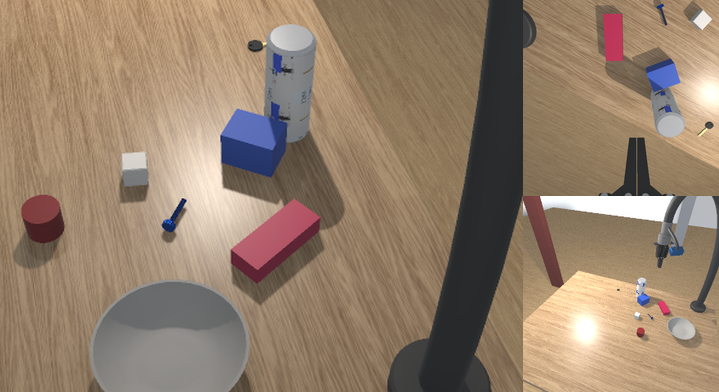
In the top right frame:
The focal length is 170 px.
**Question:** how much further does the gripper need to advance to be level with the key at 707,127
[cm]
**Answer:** 25 cm from the fingertips.

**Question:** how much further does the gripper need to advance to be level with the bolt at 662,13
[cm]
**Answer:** 25 cm from the fingertips.

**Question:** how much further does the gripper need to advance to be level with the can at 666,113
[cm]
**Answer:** 13 cm from the fingertips.

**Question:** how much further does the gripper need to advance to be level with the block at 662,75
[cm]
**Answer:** 22 cm from the fingertips.

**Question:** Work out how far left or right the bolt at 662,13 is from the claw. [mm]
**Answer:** My estimate is 51 mm to the right.

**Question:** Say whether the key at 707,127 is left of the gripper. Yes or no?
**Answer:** no

